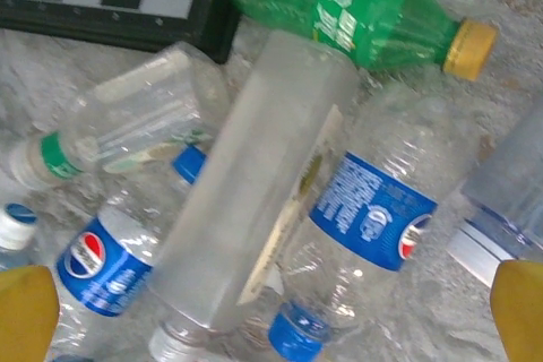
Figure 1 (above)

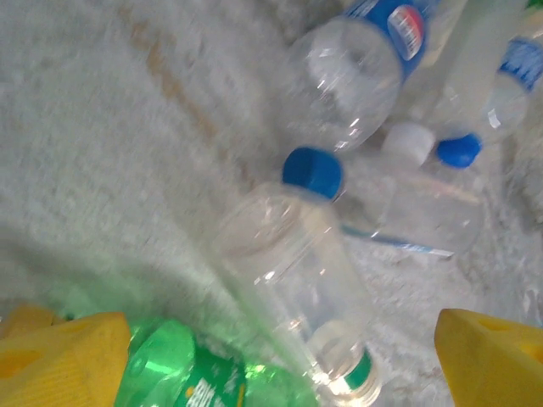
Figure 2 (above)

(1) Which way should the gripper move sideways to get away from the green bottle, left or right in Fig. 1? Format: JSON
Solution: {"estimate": "left"}
